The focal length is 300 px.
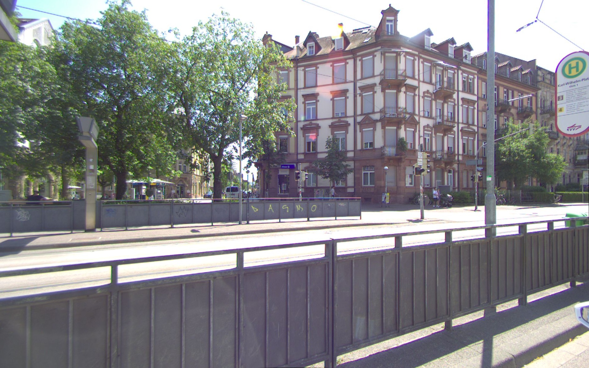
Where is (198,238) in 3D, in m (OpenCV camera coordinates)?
(-2.92, 1.49, 9.01)

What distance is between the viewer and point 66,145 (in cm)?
1565

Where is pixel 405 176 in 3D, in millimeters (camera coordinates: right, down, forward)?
(11368, -959, 31516)

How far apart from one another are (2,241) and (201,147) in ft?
46.0

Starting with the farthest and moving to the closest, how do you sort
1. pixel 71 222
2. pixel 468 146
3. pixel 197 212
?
pixel 468 146, pixel 197 212, pixel 71 222

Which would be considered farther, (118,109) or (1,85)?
(118,109)

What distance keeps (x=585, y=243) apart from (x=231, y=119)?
17849 mm

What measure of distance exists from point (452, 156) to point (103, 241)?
3595 centimetres

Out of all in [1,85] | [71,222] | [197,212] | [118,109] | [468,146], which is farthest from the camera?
[468,146]

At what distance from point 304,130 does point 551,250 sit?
31.1 metres

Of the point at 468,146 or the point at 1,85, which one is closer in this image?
the point at 1,85

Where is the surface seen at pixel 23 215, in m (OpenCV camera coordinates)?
(-7.96, 0.81, 8.80)

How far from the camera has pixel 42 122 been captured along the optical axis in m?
15.7

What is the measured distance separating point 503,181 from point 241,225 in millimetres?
42290

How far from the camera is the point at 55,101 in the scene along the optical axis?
52.7 feet

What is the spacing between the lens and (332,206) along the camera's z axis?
1411 cm

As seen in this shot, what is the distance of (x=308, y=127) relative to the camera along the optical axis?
3431 centimetres

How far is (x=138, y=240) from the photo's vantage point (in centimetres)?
845

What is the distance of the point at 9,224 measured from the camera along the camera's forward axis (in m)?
8.64

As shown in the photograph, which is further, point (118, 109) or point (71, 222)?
point (118, 109)

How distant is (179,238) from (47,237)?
330 centimetres

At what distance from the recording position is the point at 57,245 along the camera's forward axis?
764cm

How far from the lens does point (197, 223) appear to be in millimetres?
11280
